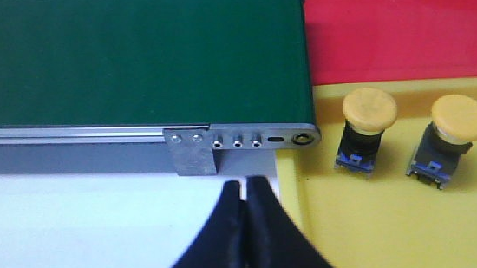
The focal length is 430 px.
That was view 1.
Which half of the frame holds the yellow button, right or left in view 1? right
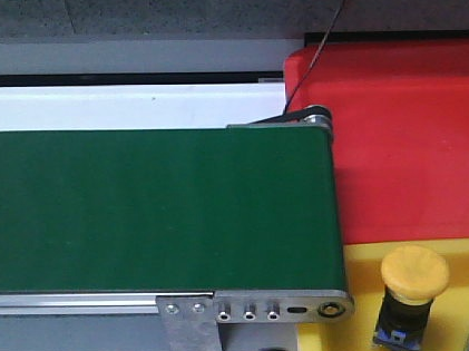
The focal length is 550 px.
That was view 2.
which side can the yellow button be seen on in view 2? right
